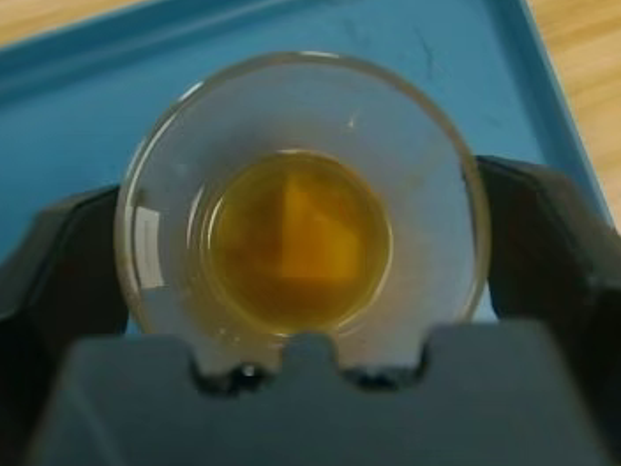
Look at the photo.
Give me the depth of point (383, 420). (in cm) It's roughly 5.0 cm from the lens.
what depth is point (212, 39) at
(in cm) Close to 18.7 cm.
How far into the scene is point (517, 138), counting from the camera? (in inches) Roughly 7.5 in from the viewpoint.
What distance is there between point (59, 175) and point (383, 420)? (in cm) It comes to 16.6 cm.
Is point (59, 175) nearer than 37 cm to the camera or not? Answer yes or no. Yes
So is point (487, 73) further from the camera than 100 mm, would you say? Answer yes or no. Yes
